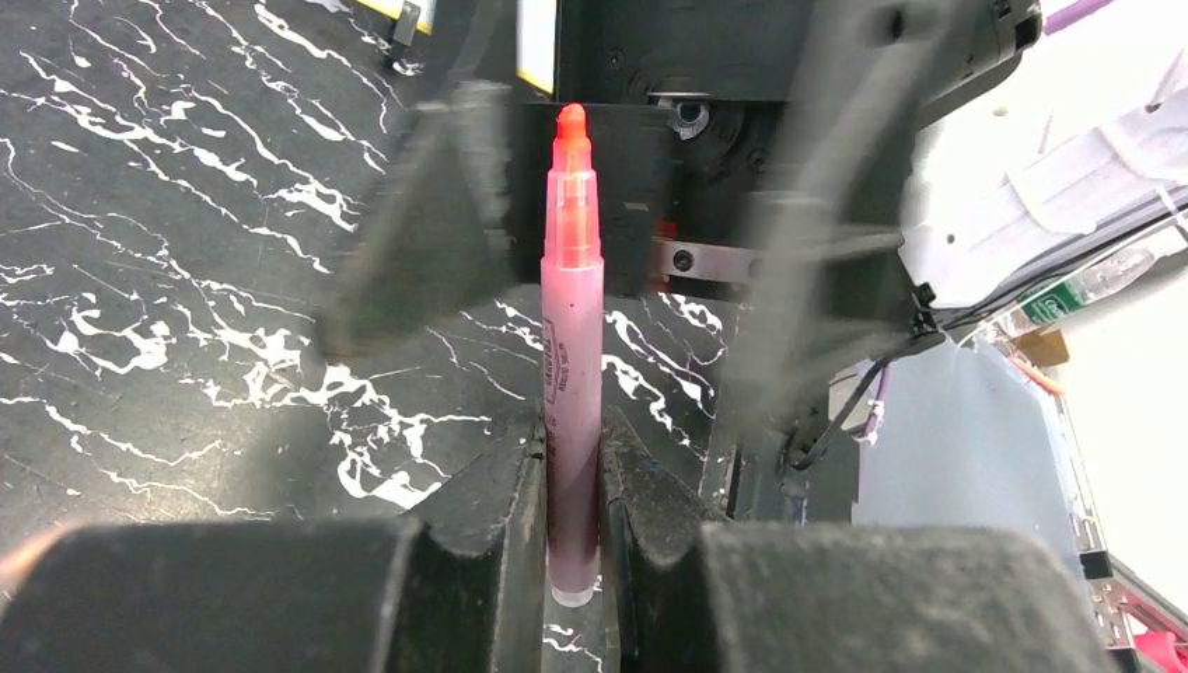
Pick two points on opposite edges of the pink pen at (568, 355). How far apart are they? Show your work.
True size ≈ 1.0 cm
Edges: (544, 355), (601, 355)
Size in the image = 601 - 544 = 57 px
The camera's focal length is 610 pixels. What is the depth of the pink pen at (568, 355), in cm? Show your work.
Depth = focal length × true size / size in the image = 610 × 1.0 / 57 = 10.7 cm
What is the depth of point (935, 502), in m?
0.578
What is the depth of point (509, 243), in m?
0.160
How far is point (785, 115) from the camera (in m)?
0.149
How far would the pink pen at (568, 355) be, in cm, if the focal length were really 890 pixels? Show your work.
Depth = focal length × true size / size in the image = 890 × 1.0 / 57 = 15.6 cm
